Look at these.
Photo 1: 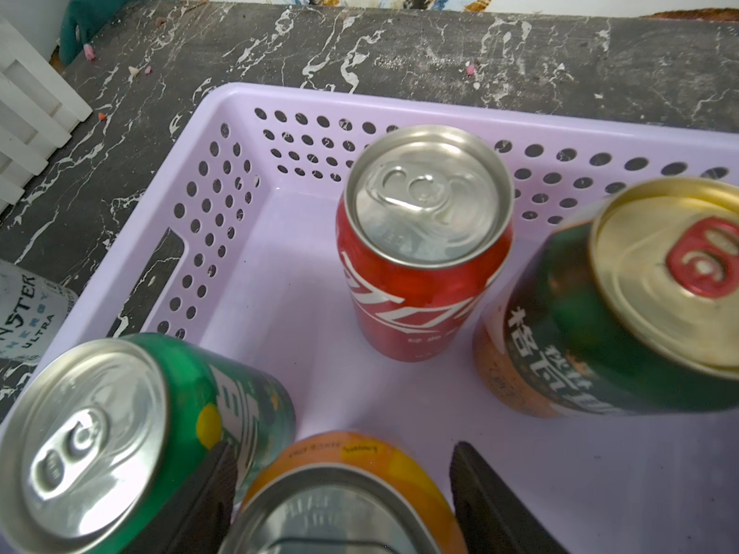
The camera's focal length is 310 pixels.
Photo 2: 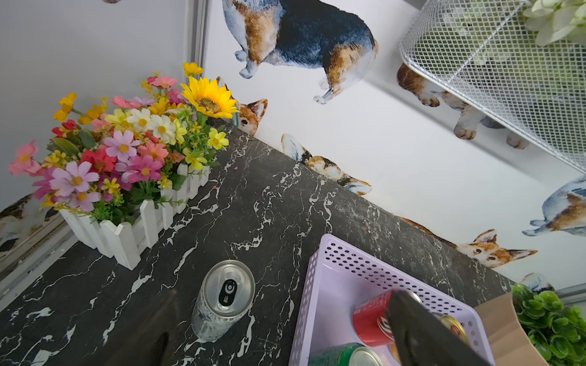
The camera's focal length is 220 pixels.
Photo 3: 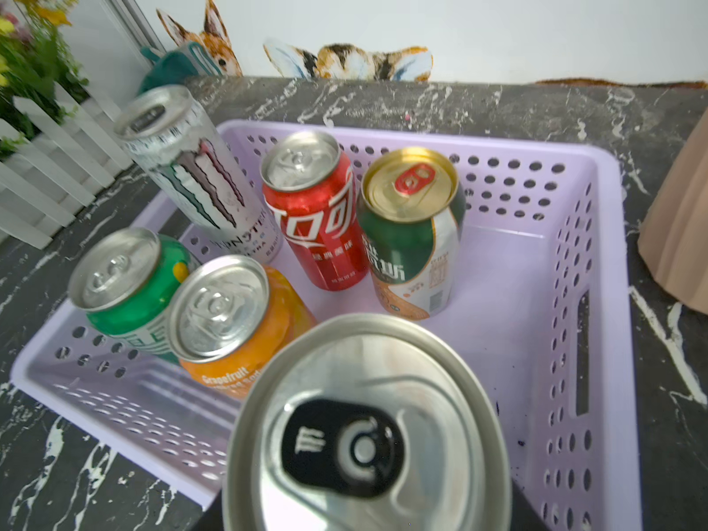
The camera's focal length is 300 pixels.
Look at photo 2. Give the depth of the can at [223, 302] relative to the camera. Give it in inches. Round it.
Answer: roughly 9 inches
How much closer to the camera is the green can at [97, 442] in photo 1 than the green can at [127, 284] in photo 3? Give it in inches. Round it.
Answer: 4 inches
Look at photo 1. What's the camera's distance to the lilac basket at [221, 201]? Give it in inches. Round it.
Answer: roughly 8 inches
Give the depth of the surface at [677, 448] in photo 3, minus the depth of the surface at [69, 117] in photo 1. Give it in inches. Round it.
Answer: -6 inches
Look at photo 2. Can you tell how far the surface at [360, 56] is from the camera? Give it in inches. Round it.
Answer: roughly 18 inches
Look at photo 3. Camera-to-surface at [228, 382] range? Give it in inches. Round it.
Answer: roughly 6 inches
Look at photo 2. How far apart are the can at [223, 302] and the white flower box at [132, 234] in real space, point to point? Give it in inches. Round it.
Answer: roughly 6 inches
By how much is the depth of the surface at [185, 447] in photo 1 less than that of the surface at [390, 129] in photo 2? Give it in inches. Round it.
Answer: 17 inches
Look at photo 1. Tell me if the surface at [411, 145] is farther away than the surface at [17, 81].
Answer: no
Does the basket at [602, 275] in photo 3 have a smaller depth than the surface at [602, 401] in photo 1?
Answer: no
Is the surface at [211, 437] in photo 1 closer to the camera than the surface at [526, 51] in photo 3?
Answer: yes
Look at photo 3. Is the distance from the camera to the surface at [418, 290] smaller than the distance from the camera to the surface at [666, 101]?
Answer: yes
